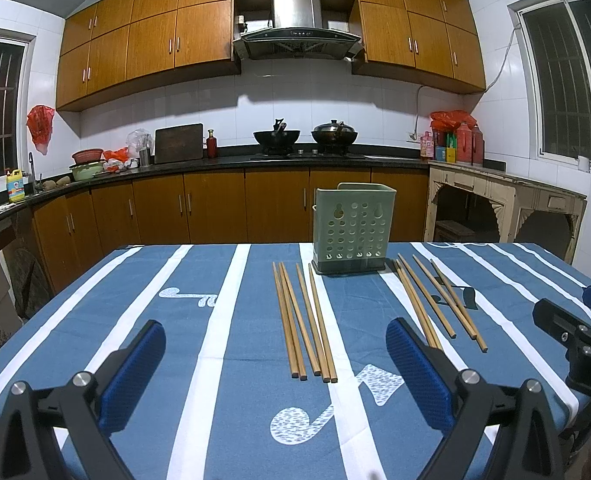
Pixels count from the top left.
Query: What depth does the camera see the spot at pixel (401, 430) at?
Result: around 6.6 inches
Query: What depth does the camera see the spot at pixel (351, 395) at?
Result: around 8.3 inches
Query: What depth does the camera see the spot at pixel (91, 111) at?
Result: around 69.0 inches
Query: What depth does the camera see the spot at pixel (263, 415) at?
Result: around 7.5 inches
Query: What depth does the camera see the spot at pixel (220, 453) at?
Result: around 5.9 inches
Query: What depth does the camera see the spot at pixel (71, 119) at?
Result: around 64.6 inches
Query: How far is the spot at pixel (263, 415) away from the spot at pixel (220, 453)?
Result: around 2.1 inches
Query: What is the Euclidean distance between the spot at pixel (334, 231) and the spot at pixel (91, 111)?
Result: around 105.9 inches
